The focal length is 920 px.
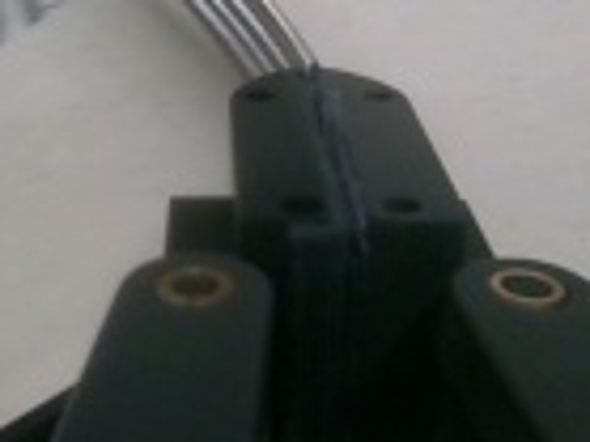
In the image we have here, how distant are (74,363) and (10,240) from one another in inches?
0.71

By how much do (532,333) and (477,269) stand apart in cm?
1.0

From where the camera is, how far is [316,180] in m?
0.089

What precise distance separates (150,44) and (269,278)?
0.171 ft

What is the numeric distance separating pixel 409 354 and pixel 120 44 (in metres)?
0.062

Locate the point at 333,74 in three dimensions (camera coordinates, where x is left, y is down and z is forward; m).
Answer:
(-0.004, -0.017, 0.110)

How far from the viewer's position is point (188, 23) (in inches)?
4.96

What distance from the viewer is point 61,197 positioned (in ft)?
0.393

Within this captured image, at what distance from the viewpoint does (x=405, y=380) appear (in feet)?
0.288

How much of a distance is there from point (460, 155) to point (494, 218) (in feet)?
0.033

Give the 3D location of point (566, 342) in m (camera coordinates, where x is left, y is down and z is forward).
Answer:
(-0.022, 0.010, 0.075)

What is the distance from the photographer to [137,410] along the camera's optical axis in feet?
0.210

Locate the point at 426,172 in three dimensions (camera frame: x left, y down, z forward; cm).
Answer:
(-1.3, -0.5, 9.2)

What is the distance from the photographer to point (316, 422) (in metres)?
0.087

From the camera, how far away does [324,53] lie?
129 mm

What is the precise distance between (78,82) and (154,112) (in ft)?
0.036

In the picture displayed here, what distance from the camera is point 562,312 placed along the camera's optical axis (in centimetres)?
7.9

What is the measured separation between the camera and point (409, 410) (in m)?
0.089
